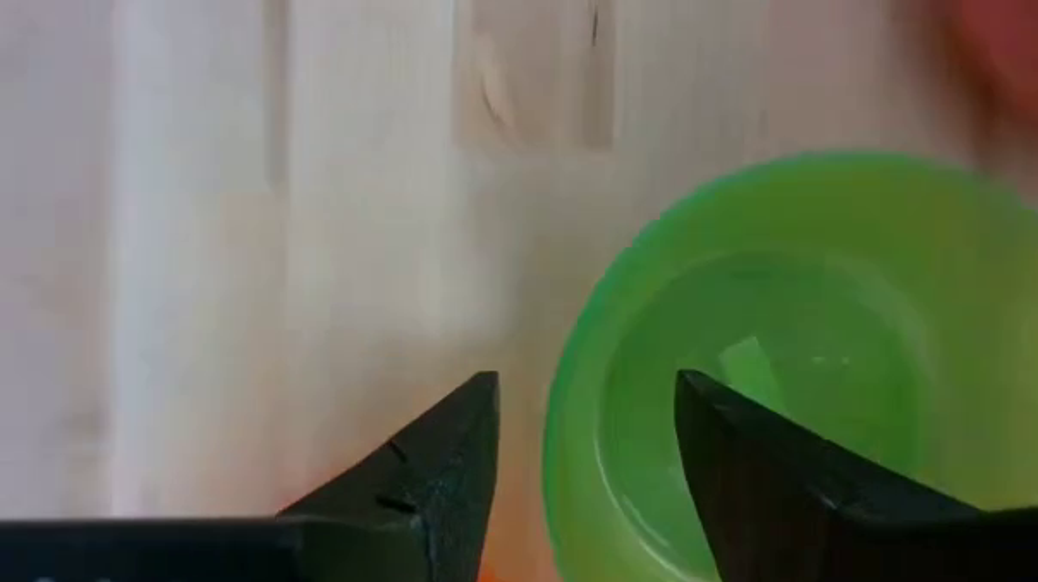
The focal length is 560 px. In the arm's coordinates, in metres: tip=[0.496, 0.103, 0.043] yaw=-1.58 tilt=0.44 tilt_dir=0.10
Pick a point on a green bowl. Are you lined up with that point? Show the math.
Green bowl: at (853, 280)
Where the gripper would land: (593, 391)
Offset right in the image ~ 0.067 m
Offset up in the image ~ 0.029 m
Image right, in the arm's axes = (cos(yaw), sin(yaw)) = (cos(-1.58), sin(-1.58)) = (-0.009, -1.000)
Image up, in the arm's axes = (-sin(yaw), cos(yaw)) = (1.000, -0.009)
Move = offset right * image right + offset up * image up = 0.067 * (-0.009, -1.000) + 0.029 * (1.000, -0.009) = (0.028, -0.067) m
Goal = tip + move = (0.496, 0.103) + (0.028, -0.067) = (0.524, 0.036) m
Length of the move = sqrt(0.028**2 + (-0.067)**2) = 0.073 m
Lined up (within 0.02 m)? 0.073 >= 0.02, so no
